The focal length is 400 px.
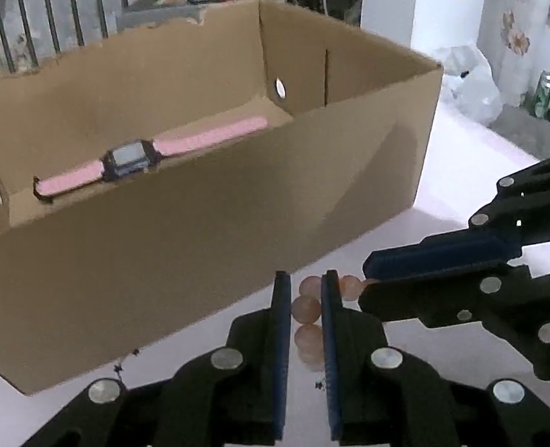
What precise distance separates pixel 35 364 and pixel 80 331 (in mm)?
36

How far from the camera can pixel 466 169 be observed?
30.3cm

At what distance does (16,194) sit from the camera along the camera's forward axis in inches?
11.84

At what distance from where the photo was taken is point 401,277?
131mm

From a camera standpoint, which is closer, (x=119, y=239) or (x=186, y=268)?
(x=119, y=239)

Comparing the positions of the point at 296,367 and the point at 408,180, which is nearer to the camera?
the point at 296,367

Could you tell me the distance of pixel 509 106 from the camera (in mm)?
1324

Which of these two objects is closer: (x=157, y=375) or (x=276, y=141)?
(x=276, y=141)

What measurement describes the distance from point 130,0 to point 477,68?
183.4 cm

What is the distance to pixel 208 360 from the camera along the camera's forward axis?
0.256 ft

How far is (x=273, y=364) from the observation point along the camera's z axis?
0.258ft

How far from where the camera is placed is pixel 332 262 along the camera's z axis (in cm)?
24.0

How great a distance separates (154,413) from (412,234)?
22.0 centimetres

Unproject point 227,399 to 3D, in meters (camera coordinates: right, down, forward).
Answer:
(-0.010, 0.034, 0.072)

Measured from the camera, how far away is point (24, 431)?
0.16 meters

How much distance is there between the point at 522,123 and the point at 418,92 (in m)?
1.38

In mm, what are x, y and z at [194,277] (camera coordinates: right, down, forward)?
(-39, 27, 189)

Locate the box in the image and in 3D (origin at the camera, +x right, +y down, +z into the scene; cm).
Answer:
(175,228), at (-4.2, 0.2, 16.1)
